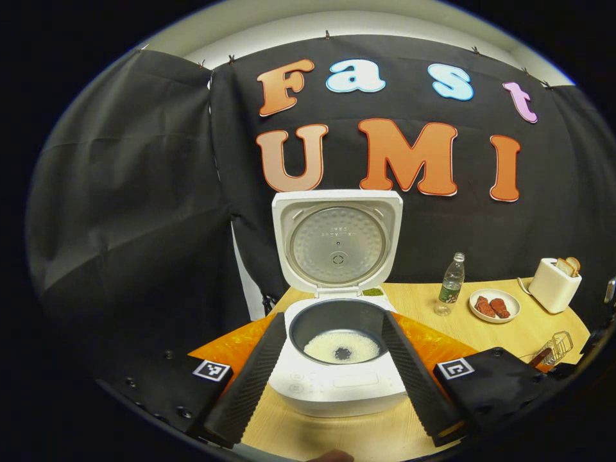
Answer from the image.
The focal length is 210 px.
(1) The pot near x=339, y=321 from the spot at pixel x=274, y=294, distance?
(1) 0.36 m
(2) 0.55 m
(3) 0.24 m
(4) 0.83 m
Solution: 4
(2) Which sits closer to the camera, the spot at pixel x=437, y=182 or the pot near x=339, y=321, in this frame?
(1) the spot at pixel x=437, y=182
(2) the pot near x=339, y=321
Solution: 2
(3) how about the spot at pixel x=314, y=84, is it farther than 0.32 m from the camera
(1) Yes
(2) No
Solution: 1
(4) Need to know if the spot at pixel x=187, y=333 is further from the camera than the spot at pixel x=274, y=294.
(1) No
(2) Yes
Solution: 1
